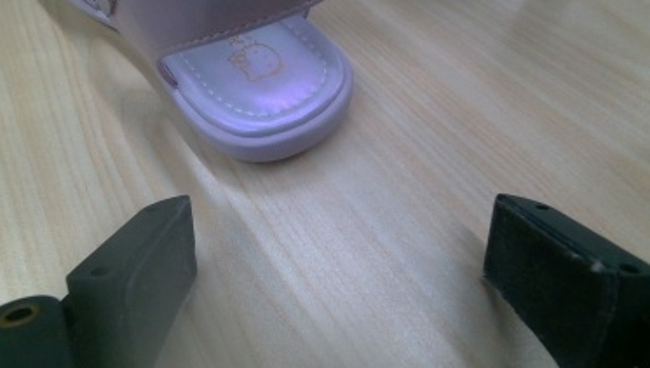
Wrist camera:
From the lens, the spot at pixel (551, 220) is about 7.4 cm away.
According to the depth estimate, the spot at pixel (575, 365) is 6.5 cm from the camera.
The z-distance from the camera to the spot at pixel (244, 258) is 10.4 cm.
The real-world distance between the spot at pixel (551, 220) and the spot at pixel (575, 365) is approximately 2.5 cm.
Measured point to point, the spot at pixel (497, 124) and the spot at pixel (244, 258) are 9.4 cm apart.
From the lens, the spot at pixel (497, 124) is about 13.0 cm away.
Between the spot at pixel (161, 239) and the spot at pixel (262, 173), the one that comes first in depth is the spot at pixel (161, 239).
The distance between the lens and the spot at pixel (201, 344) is 9.2 cm.
